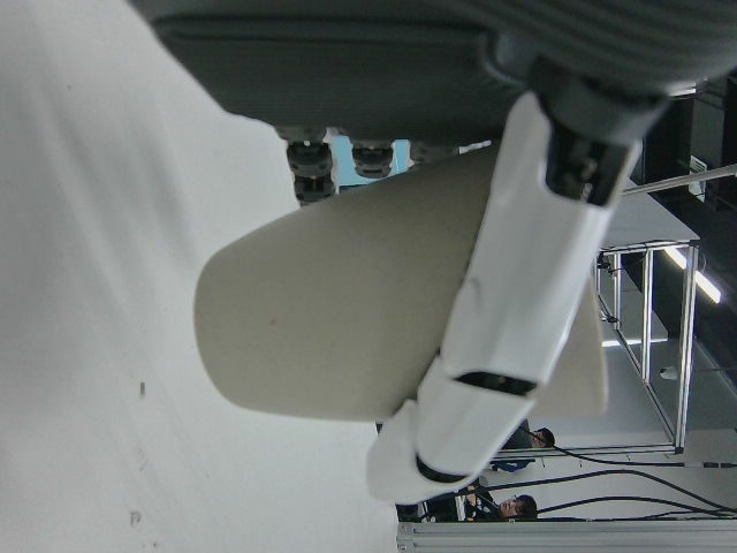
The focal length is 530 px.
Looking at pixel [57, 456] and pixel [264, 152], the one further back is pixel [264, 152].
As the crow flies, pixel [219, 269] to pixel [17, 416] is twelve centimetres.
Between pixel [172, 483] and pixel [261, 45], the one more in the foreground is pixel [261, 45].
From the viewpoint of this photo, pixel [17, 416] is nineteen centimetres away.
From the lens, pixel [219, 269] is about thirteen centimetres away.
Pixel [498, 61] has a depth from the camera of seven centimetres.
